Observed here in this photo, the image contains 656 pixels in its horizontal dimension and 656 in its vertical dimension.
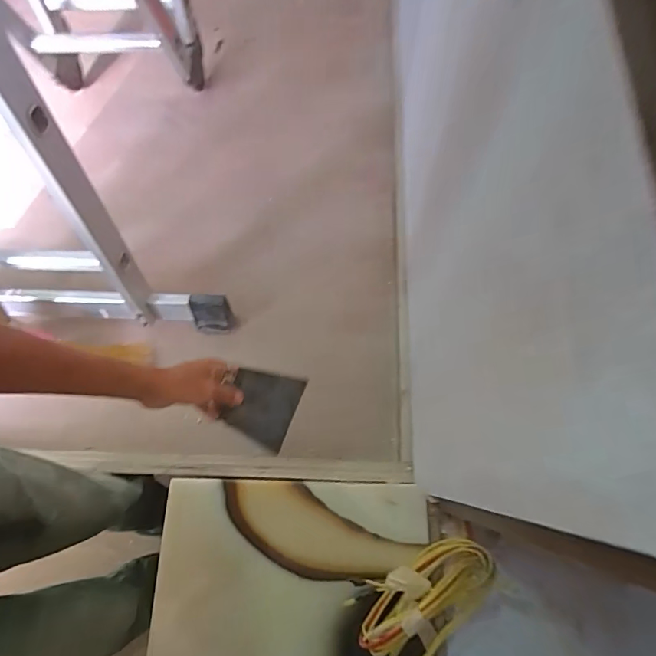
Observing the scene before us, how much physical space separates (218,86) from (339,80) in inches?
13.25

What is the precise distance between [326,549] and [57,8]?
125.0 centimetres

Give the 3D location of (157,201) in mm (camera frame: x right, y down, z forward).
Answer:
(-403, -298, 1043)

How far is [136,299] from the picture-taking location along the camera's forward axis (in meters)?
0.831

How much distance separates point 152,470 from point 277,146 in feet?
2.577

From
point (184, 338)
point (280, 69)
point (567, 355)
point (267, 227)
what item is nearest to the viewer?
point (567, 355)

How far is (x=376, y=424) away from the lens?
2.784 ft

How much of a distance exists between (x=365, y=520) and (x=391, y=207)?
24.56 inches

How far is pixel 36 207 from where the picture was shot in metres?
1.009

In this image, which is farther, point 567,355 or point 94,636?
point 94,636

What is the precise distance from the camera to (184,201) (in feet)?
3.462

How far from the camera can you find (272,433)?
1.970 ft

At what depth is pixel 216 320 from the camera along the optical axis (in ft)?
2.889

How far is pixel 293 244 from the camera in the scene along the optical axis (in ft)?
3.237

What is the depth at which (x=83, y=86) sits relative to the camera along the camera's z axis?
114.2 cm

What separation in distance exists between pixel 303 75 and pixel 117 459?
1034 millimetres

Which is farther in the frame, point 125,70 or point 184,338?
point 125,70

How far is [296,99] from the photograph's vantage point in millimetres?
1143

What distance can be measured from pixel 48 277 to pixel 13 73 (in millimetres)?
410

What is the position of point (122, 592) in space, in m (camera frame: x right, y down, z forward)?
(-0.316, 0.404, 0.690)

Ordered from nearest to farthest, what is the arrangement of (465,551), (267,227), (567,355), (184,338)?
(567,355)
(465,551)
(184,338)
(267,227)

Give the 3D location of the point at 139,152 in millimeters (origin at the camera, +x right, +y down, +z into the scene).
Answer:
(-466, -434, 1090)

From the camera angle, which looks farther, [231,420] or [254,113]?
[254,113]
